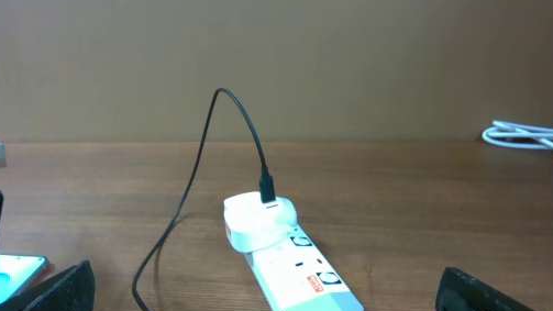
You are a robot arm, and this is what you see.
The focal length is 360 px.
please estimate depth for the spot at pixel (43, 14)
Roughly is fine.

57 centimetres from the camera.

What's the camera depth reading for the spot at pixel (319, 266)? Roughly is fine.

Maybe 33 centimetres.

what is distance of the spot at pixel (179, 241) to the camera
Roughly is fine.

40 centimetres.

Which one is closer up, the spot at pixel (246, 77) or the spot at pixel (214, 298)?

The spot at pixel (214, 298), it seems.

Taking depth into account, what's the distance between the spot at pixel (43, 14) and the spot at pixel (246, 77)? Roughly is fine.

Roughly 35 centimetres.

